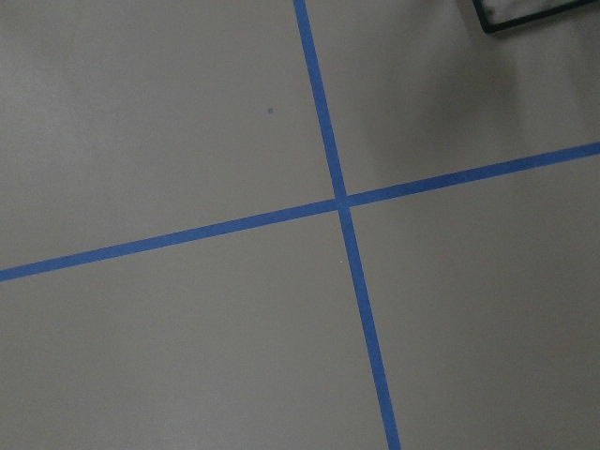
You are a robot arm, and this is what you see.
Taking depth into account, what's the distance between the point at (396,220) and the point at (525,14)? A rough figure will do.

8 inches.

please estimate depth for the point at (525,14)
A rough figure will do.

14 inches.

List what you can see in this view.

Grey surface, crossing blue lines, dark-edged object

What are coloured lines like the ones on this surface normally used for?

They are normally used to mark out areas or positions on a surface.

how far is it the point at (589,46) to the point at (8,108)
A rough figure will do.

20 inches.

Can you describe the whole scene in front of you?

I'm looking at a plain greyish surface with two blue lines crossing on it. Part of a dark, thin-edged object shows at the top right corner, and the rest of the surface looks mostly empty.

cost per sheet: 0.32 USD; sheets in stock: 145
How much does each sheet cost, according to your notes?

Each sheet costs 0.32 USD.

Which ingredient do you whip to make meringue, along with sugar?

Egg whites

